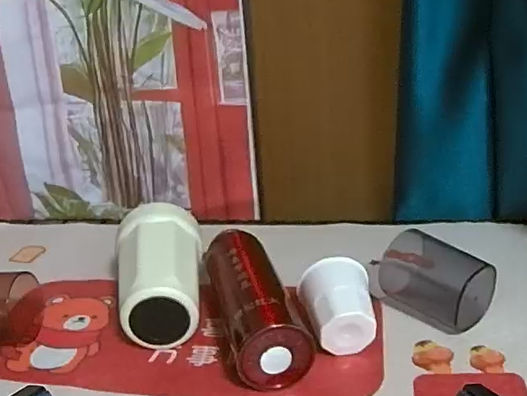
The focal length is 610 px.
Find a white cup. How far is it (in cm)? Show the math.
Location: (334, 285)
Edge pixels: (328, 257), (346, 354)
Apparent size = sqrt((346 - 328)**2 + (354 - 257)**2) = 99 px
Actual size ~ 8.7 cm
Distance from the camera = focal length * actual size / apparent size = 610 * 8.7 / 99 = 53.6 cm
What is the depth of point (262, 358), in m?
0.47
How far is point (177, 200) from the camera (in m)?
1.00
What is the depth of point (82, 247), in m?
0.74
